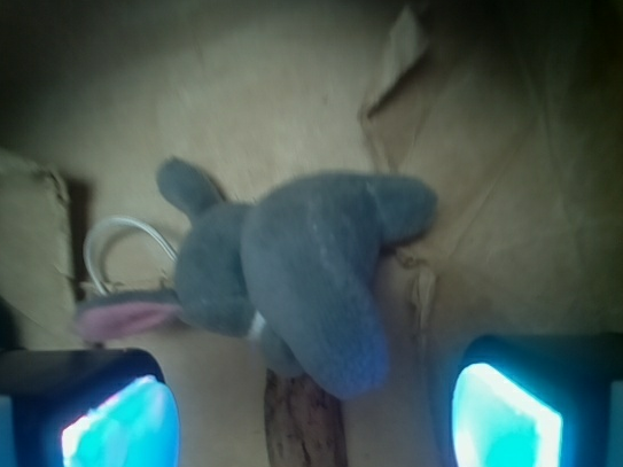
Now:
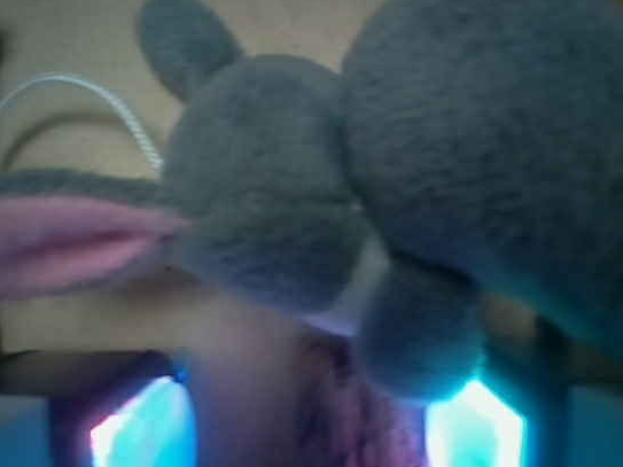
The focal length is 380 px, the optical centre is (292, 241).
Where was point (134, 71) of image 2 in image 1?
[163, 199]
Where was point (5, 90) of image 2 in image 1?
[96, 215]
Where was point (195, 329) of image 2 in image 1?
[205, 342]
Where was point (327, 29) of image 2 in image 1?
[270, 160]
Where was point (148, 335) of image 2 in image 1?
[181, 345]
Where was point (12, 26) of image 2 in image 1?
[94, 177]
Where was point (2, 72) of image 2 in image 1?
[93, 205]
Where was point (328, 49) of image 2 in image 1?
[272, 173]
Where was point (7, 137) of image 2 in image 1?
[101, 241]
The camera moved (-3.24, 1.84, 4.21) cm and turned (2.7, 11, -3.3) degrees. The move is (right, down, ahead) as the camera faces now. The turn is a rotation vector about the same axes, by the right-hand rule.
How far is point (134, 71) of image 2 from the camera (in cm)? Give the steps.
In image 1: (163, 199)
Lens distortion: small
With the camera's turn undone = (163, 199) rotated by (-2.7, -11, 3.3) degrees = (78, 204)
Parallax in y = 204 - 71 = 133 px
Pixels from centre = 204 - 241 = -37 px
Depth = (focal length * move down - pixels from centre * move ahead) / parallax = (380 * 1.84 - (-37) * 4.21) / 133 = (699.2 - (-155.77)) / 133 = 854.97 / 133 = 6.4 cm
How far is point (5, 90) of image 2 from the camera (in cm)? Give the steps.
In image 1: (96, 215)
Lens distortion: too large to triangulate
Depth by eye ≈ 6.0 cm
